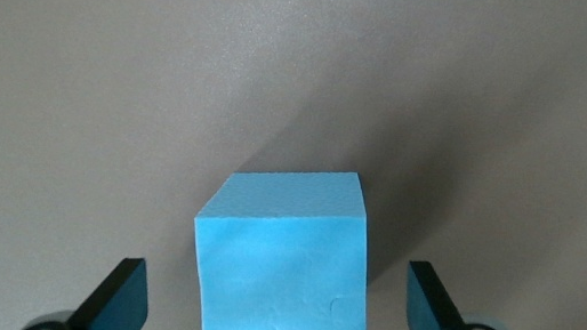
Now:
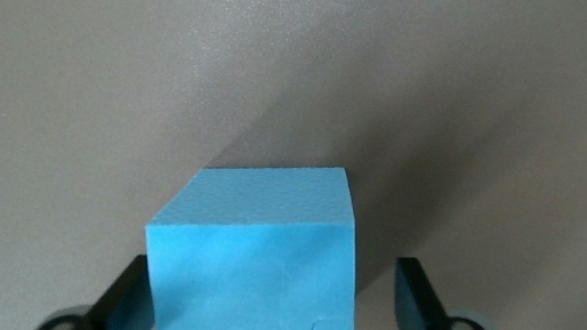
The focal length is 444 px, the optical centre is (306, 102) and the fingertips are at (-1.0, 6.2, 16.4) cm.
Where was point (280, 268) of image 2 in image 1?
[305, 254]
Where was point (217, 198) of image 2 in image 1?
[250, 196]
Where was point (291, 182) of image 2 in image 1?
[312, 184]
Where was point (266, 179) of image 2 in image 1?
[290, 182]
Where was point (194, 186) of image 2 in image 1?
[229, 187]
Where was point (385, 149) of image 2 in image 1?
[393, 156]
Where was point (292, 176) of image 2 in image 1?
[312, 179]
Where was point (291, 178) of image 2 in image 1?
[311, 181]
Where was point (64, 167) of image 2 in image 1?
[114, 171]
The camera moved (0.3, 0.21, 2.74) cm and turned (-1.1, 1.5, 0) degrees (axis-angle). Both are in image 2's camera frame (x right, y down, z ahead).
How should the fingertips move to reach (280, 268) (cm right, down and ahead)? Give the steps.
Match in image 1: (305, 254)
Lens distortion: small
Without the rotation = (305, 254) rotated by (1.1, -1.5, 0) degrees = (293, 245)
Disparity in y = 245 - 268 = -23 px
Pixels from centre = 245 - 102 = 143 px
Depth = (focal length · move down - pixels from centre · move ahead) / disparity = (444 · 0.21 - 143 · 2.74) / (-23) = (93.24 - 391.82) / (-23) = -298.58 / (-23) = 13.0 cm
Right of the camera = (x - centre x) · depth / focal length = (280 - 306) · 13.0 / 444 = -0.8 cm
Down from the camera = (y - centre y) · depth / focal length = (268 - 102) · 13.0 / 444 = 4.9 cm
Offset = (right, down, depth) - fingertips = (-0.8, 4.9, 13.0) - (-1.0, 6.2, 16.4) = (0.2, -1.3, -3.4) cm
Between the fingers? maybe
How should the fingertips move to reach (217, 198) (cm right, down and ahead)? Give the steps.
Match in image 1: (250, 196)
Lens distortion: small
Without the rotation = (250, 196) rotated by (1.1, -1.5, 0) degrees = (238, 187)
Disparity in x = 238 - 217 = 21 px
Pixels from centre = 238 - 306 = -68 px
Depth = (focal length · move right - pixels from centre · move ahead) / disparity = (444 · 0.3 - (-68) · 2.74) / 21 = (133.2 - (-186.32)) / 21 = 319.52 / 21 = 15.2 cm
Right of the camera = (x - centre x) · depth / focal length = (217 - 306) · 15.2 / 444 = -3.0 cm
Down from the camera = (y - centre y) · depth / focal length = (198 - 102) · 15.2 / 444 = 3.3 cm
Offset = (right, down, depth) - fingertips = (-3.0, 3.3, 15.2) - (-1.0, 6.2, 16.4) = (-2.0, -2.9, -1.2) cm
Between the fingers? no
